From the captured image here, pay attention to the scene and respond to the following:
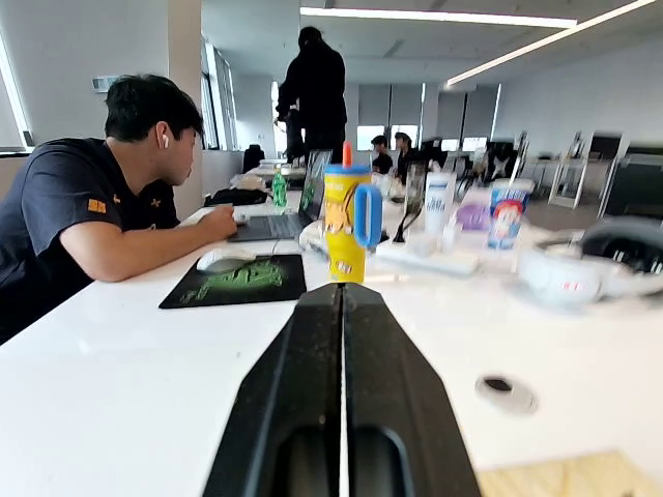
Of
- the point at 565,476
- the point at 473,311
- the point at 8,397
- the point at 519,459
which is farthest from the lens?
the point at 473,311

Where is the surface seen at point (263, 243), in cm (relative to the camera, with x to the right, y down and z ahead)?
(-20.5, -7.5, 85.6)

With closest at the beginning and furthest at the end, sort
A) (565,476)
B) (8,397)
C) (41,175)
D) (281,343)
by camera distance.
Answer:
(281,343)
(565,476)
(8,397)
(41,175)

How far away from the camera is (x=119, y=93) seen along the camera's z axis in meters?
0.785

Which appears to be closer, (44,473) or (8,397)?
(44,473)

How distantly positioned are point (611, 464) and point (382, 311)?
0.878ft

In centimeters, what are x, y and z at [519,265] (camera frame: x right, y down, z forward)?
(33.0, -1.1, 57.3)

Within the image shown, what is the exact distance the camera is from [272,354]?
6.6 centimetres

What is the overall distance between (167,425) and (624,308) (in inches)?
25.60

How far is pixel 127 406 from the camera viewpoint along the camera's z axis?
1.005 ft

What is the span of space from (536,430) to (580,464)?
2.18 inches

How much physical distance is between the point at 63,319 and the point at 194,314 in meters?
0.189

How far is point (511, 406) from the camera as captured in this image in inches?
11.85

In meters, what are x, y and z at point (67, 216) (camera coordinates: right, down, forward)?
(-0.522, -0.105, 0.605)

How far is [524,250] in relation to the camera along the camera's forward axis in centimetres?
56.5

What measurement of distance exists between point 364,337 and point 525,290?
0.601 metres

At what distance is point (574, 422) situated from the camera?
11.23 inches

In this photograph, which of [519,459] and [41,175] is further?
[41,175]

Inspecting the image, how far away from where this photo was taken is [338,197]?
0.529m

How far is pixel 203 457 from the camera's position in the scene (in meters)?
0.254

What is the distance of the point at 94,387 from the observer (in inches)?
13.02

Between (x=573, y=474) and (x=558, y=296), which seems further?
(x=558, y=296)

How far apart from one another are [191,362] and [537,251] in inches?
21.99
